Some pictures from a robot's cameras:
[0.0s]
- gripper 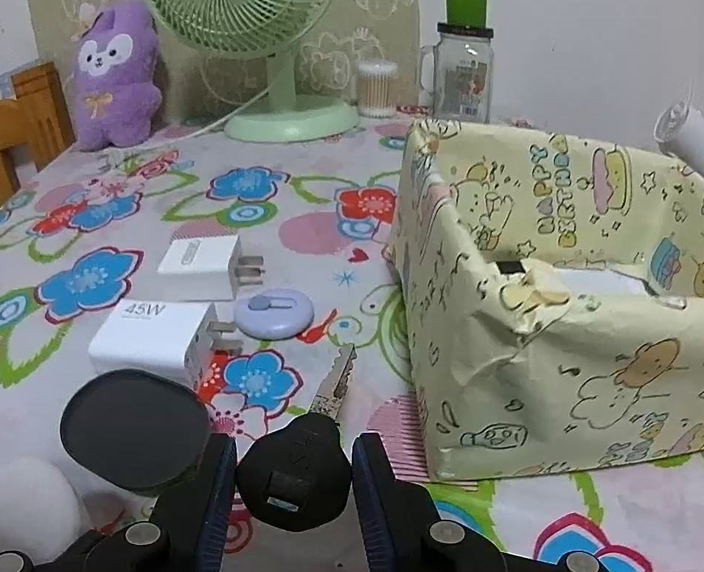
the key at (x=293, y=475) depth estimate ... 114 millimetres
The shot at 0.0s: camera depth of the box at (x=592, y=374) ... 125 millimetres
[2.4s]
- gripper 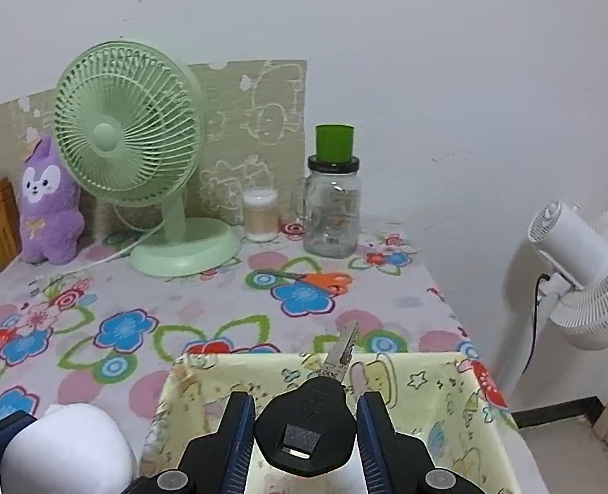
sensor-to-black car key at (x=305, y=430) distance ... 115 millimetres
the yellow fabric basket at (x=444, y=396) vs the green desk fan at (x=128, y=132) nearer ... the yellow fabric basket
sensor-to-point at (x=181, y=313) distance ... 459 millimetres
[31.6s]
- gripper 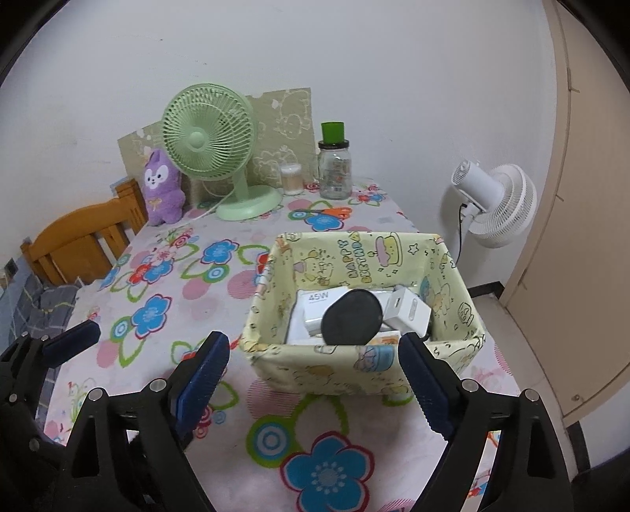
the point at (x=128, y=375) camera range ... 244 millimetres
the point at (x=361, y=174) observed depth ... 678 millimetres
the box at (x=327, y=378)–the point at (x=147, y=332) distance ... 295 millimetres
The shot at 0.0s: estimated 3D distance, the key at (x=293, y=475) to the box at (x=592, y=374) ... 94 millimetres
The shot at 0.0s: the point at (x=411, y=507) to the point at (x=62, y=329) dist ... 254 millimetres
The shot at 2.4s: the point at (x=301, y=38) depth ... 578 millimetres
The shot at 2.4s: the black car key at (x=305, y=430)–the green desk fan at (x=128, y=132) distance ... 403 millimetres
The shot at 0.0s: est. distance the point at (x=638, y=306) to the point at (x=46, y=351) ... 296 millimetres
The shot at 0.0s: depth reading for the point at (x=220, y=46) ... 434 millimetres
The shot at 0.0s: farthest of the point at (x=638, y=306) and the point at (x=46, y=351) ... the point at (x=46, y=351)
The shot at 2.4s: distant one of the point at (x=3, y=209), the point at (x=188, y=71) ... the point at (x=3, y=209)
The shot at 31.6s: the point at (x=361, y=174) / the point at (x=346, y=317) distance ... 566 millimetres
